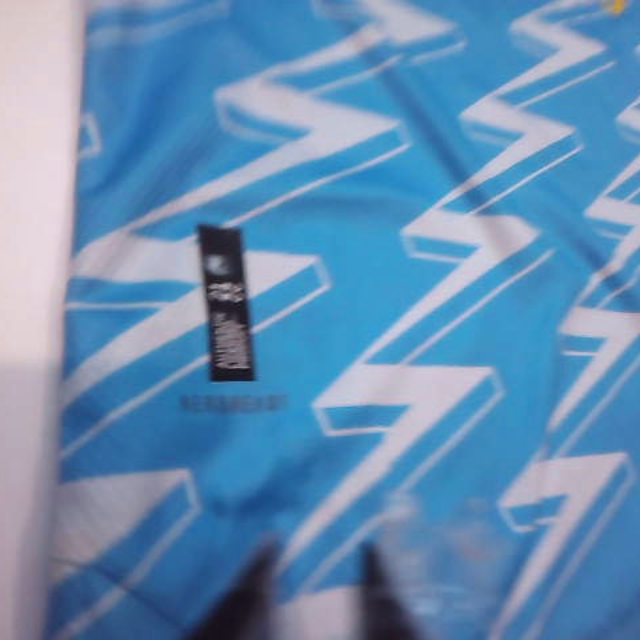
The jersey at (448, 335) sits 16.4 cm from the gripper's fingertips.
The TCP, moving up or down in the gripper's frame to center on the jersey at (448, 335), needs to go 4.7 cm down.
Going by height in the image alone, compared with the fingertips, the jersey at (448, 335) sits higher.
